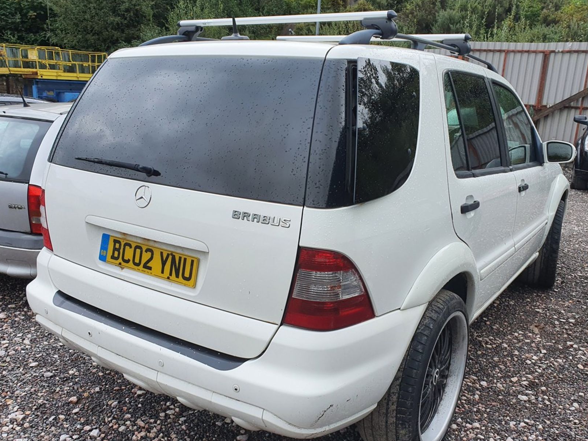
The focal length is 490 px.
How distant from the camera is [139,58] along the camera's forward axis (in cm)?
224

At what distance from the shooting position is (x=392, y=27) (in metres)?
2.14

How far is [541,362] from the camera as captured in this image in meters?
3.22

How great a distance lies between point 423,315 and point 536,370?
1.56 meters

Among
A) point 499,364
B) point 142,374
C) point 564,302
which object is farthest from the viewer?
point 564,302

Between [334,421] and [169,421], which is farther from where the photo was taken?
[169,421]

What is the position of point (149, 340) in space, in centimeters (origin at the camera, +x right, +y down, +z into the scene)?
(-57, 47, 194)

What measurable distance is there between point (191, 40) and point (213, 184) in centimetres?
156

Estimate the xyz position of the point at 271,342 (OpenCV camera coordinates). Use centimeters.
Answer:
(-8, 42, 169)

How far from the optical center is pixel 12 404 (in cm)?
263

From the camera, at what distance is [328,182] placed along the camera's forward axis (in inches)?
64.7

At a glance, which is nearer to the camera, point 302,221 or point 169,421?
point 302,221

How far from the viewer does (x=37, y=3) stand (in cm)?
2749

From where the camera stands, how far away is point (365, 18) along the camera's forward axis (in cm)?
217

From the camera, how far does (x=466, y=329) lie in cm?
246

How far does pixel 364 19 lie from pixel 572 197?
8.17 metres

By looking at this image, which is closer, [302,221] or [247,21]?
[302,221]

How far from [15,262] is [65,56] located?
70.5 ft

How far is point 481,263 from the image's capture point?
2673 millimetres

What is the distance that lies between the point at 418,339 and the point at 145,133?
140cm

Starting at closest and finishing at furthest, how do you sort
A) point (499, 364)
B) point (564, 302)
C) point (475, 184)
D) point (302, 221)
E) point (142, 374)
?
1. point (302, 221)
2. point (142, 374)
3. point (475, 184)
4. point (499, 364)
5. point (564, 302)

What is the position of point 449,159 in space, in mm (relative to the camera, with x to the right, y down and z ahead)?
(709, -278, 2267)

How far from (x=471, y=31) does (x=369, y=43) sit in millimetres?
23355
